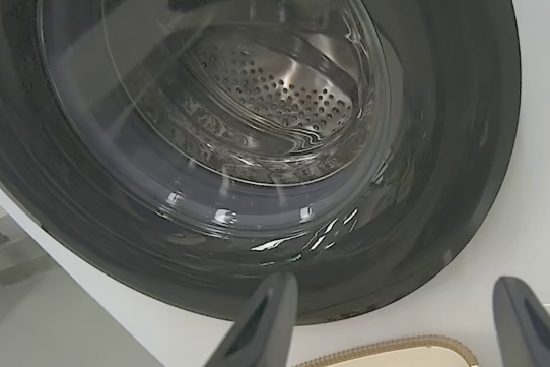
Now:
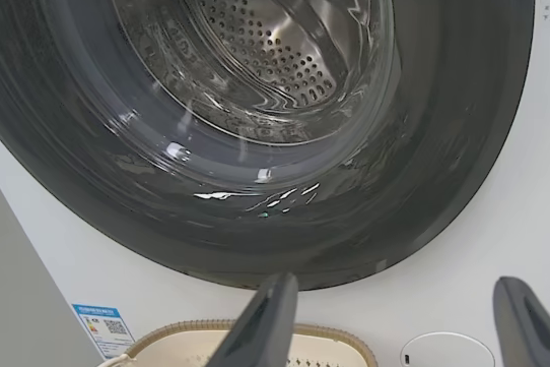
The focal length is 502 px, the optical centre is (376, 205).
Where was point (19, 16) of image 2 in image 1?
[58, 145]
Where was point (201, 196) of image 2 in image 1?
[255, 250]
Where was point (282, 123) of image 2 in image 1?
[317, 158]
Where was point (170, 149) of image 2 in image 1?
[218, 216]
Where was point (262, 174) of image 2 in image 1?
[304, 213]
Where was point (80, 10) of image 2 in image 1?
[106, 121]
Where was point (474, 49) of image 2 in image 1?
[457, 23]
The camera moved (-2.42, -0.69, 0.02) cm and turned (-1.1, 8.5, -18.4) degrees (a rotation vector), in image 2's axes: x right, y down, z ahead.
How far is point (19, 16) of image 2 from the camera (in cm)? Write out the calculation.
In image 1: (58, 145)
Lens distortion: too large to triangulate
Depth by eye ≈ 39.4 cm
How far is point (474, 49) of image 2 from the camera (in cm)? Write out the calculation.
In image 1: (457, 23)
Lens distortion: small
Without the rotation = (457, 23) rotated by (1.1, -8.5, 18.4) degrees = (437, 39)
Disparity in x = 437 − 474 = -37 px
Pixels from centre = 437 − 376 = 61 px
Depth = (focal length × move right − pixels from centre × move ahead) ÷ disparity = (502 × (-2.42) − 61 × 0.02) ÷ (-37) = (-1214.84 − 1.22) ÷ (-37) = -1216.06 ÷ (-37) = 32.9 cm
